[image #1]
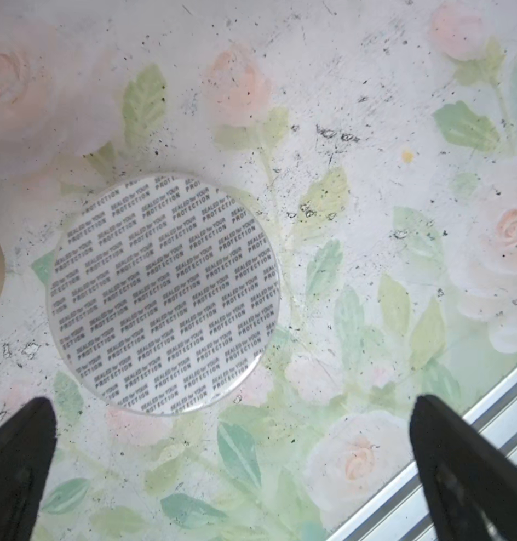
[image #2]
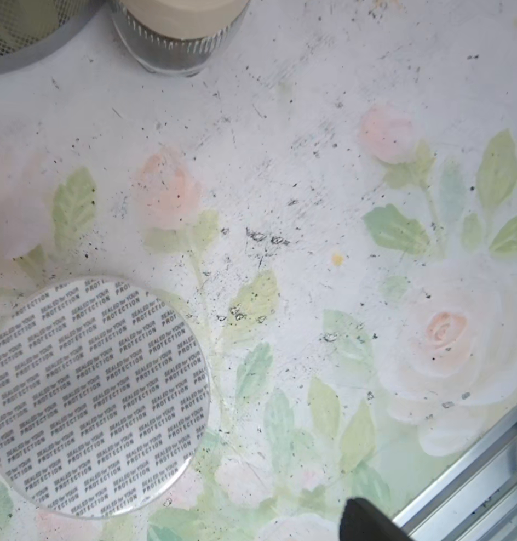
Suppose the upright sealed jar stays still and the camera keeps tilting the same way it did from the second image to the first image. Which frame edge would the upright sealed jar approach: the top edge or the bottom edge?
the top edge

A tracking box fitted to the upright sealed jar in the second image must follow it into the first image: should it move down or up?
up

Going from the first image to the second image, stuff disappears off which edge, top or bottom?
bottom

